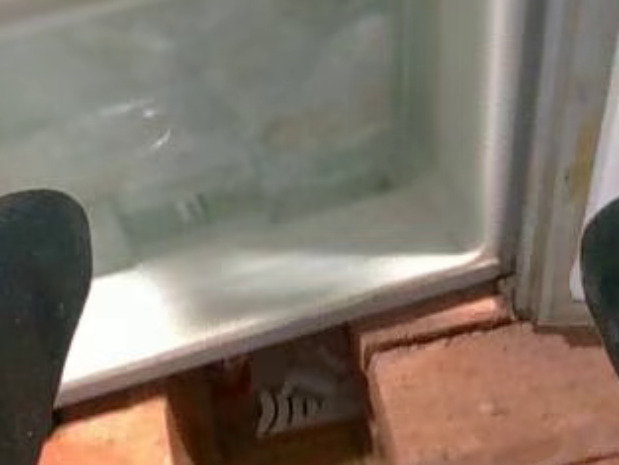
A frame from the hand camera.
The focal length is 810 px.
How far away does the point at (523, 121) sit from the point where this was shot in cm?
Roughly 47.6 cm.
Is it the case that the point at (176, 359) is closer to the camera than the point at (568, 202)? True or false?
False.
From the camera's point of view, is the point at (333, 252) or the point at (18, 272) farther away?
The point at (333, 252).
